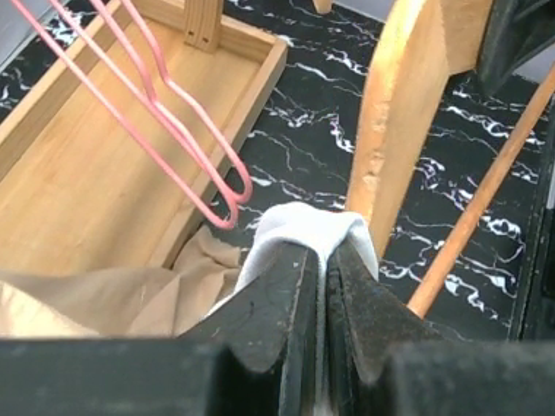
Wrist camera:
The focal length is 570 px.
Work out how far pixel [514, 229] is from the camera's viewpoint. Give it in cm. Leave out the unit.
71.6
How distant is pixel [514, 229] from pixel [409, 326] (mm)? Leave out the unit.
695
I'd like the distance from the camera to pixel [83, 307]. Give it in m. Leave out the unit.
0.511
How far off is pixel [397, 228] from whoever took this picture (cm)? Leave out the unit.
70.0
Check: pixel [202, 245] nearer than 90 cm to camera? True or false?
true
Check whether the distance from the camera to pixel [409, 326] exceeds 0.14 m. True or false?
false
